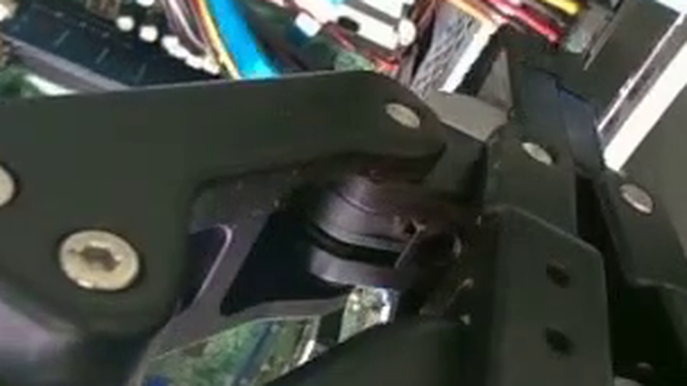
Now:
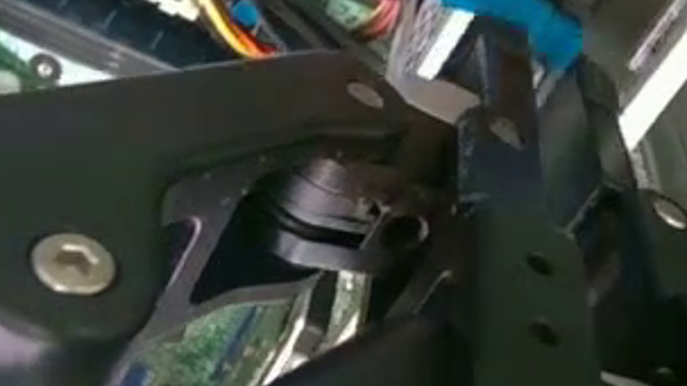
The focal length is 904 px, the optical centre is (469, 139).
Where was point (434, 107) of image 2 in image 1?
moved
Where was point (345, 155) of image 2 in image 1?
moved
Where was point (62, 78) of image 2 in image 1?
hidden
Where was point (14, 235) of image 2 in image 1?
on the gripper
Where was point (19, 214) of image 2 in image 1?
on the gripper
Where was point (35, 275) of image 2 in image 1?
on the gripper
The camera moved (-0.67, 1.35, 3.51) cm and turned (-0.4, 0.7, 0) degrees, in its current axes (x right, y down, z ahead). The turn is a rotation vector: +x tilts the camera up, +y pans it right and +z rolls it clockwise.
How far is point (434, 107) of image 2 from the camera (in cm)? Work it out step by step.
Same point in image 1: it moved, so can't triangulate
Depth by eye ≈ 12.0 cm
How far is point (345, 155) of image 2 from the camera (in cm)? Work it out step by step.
Same point in image 1: it moved, so can't triangulate
Depth by eye ≈ 10.5 cm
